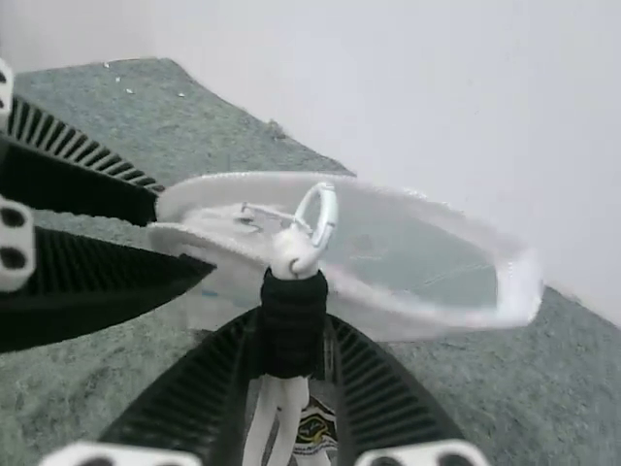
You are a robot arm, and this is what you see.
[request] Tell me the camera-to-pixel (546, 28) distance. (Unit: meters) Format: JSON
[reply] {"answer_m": 0.383}
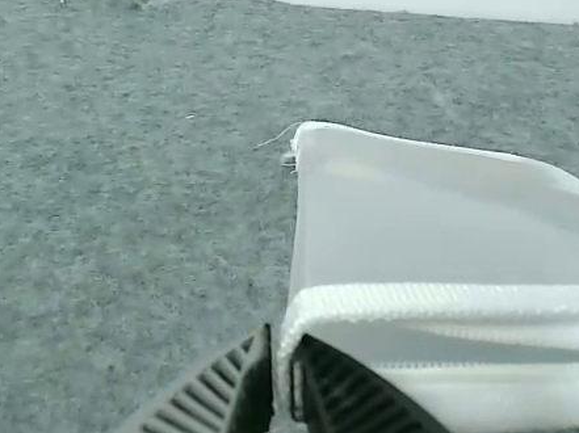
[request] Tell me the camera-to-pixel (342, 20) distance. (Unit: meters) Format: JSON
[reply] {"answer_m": 0.429}
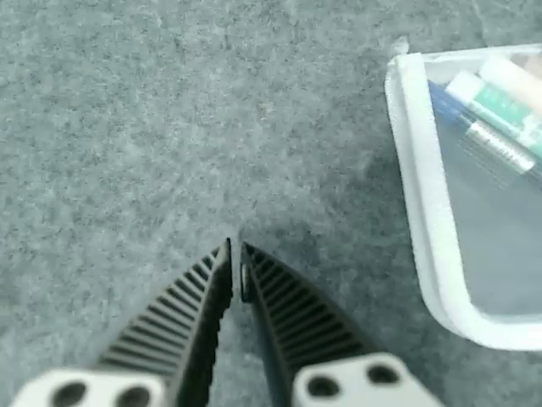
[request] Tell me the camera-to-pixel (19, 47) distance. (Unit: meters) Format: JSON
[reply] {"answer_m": 0.223}
